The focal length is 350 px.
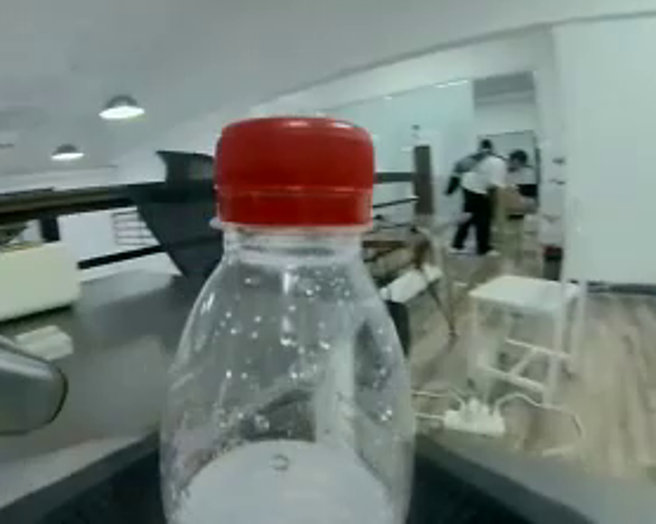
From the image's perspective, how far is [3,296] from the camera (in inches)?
19.09

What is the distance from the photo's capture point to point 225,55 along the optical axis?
3666 millimetres

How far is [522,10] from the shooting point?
2.23 metres

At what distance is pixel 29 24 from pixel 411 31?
381.0 centimetres

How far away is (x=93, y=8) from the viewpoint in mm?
2718

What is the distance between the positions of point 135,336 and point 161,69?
487.3cm

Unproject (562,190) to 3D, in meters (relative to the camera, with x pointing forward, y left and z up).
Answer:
(3.240, -2.356, 0.708)

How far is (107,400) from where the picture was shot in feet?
0.94

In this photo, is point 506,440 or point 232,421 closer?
point 232,421

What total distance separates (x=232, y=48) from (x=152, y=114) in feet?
5.59

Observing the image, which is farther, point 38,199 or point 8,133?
point 8,133

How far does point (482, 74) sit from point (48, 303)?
4.89 m

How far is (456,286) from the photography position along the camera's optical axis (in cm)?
299.9

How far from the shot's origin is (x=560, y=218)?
3.21m

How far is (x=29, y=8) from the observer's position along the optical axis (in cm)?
233.6

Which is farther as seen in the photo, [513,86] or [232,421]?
[513,86]

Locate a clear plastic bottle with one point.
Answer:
(284, 437)

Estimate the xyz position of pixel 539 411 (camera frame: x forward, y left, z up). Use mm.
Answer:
(1271, -847, -592)
